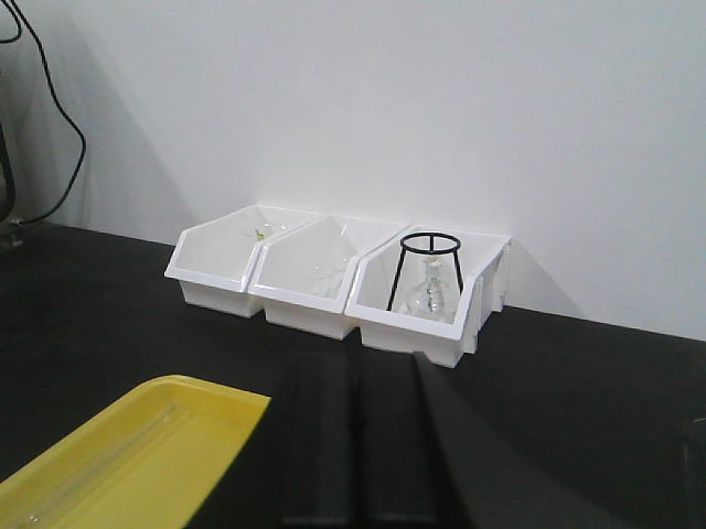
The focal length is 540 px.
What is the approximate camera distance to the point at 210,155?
104.0 centimetres

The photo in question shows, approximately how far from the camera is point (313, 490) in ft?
0.23

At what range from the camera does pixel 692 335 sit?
0.73m

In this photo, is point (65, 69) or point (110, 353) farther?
point (65, 69)

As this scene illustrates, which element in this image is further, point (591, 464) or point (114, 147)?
point (114, 147)

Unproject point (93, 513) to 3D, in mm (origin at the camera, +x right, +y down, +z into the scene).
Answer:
(-223, 230, 474)

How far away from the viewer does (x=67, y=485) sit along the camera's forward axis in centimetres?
49.7

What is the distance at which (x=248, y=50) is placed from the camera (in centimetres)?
92.6

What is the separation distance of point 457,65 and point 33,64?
0.95m

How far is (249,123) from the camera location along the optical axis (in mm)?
974

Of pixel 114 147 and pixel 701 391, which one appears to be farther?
pixel 114 147

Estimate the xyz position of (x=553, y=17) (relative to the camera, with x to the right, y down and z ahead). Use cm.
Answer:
(25.5, -29.3, 69.9)

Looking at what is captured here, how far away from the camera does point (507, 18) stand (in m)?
0.72

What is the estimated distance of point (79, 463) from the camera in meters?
0.51

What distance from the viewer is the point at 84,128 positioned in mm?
1180

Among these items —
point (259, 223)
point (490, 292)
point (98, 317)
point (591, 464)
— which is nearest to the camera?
point (591, 464)

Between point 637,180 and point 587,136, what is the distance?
0.09 metres

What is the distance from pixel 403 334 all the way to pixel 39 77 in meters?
1.03

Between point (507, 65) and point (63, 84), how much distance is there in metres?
0.94

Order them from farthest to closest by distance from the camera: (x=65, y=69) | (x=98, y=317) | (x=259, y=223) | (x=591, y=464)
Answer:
(x=65, y=69), (x=259, y=223), (x=98, y=317), (x=591, y=464)

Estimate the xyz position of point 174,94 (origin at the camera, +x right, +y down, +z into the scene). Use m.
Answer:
(-0.335, -0.288, 1.034)

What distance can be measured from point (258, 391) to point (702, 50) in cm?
65.2

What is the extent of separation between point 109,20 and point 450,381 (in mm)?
926
